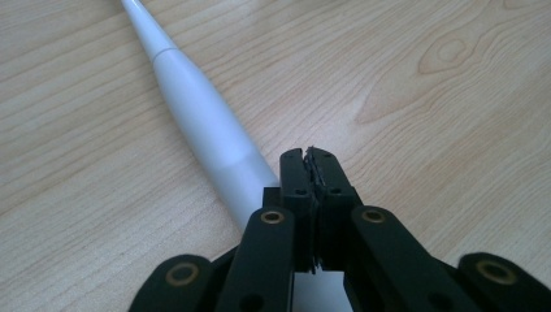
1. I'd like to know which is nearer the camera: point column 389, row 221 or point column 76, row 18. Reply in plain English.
Point column 389, row 221 sits closer.
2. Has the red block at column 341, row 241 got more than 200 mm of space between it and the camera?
I don't see a red block.
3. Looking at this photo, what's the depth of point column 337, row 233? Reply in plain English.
It's about 77 mm away.
